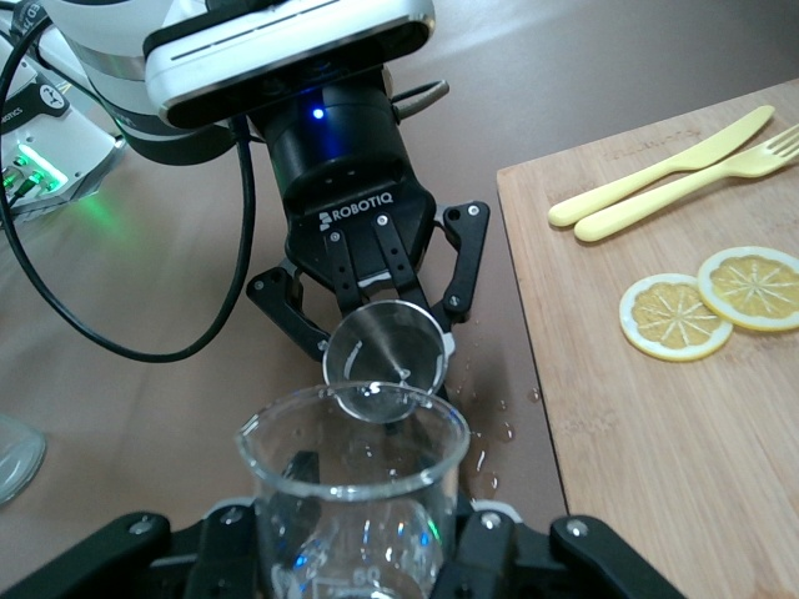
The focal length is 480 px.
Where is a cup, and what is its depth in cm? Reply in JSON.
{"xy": [356, 493], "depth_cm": 9.5}
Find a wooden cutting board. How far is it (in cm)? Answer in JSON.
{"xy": [678, 454], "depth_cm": 23.3}
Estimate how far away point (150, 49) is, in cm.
18.0
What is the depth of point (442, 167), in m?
0.471
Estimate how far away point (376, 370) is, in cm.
20.8
